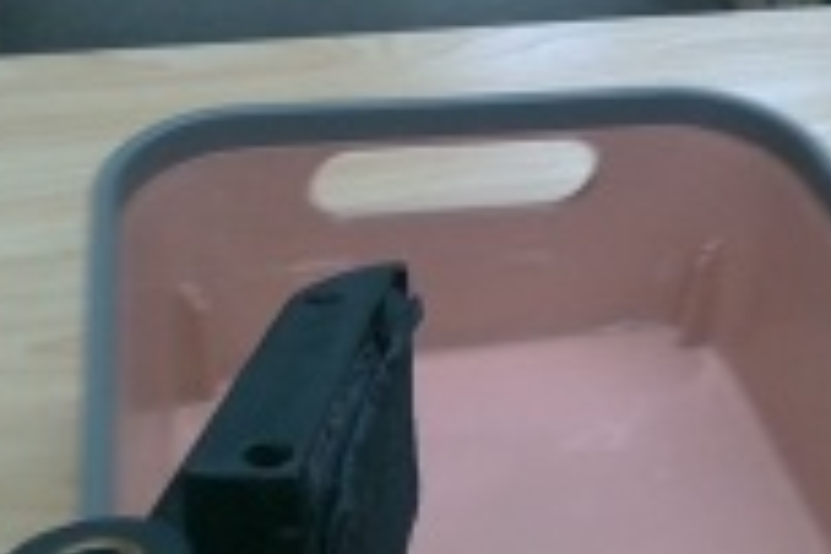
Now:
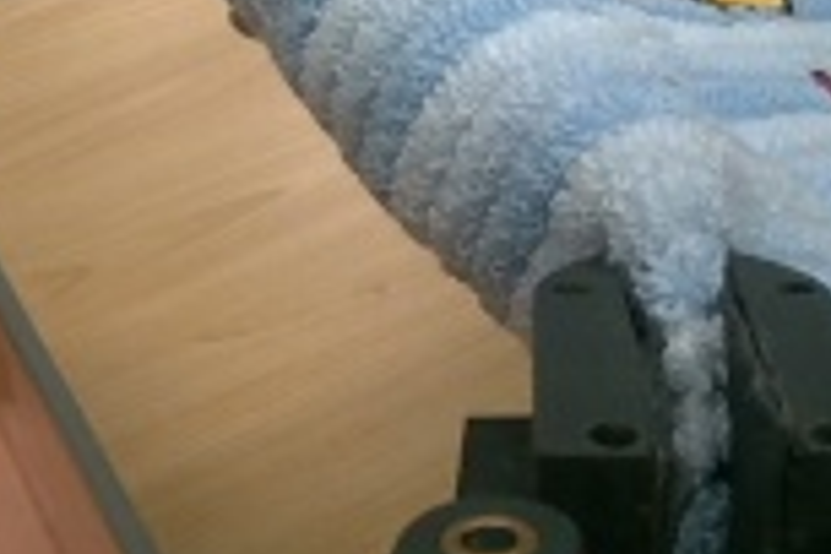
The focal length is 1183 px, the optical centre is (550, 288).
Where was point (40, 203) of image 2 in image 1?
hidden
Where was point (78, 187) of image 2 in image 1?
hidden
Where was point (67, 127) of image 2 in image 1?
hidden
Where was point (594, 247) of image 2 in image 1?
out of view
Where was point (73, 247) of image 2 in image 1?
hidden
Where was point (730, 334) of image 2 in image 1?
on the gripper
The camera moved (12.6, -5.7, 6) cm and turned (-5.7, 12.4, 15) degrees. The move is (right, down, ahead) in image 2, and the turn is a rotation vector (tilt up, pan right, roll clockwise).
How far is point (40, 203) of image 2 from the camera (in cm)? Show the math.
Match in image 1: hidden, so can't triangulate
Depth ≈ 40.3 cm
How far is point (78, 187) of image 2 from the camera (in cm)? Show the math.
Match in image 1: hidden, so can't triangulate
Depth ≈ 41.1 cm
